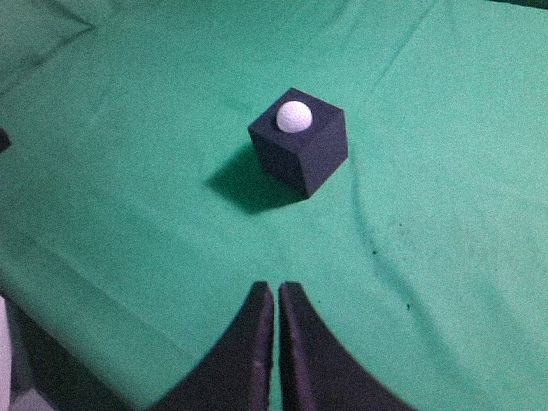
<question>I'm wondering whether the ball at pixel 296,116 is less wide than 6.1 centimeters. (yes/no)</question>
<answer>Yes</answer>
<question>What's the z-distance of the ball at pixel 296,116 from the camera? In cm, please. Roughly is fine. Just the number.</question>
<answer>47</answer>
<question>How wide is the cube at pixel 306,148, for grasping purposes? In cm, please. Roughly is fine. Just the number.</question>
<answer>12</answer>
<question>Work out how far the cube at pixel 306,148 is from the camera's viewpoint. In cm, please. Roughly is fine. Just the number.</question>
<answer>45</answer>
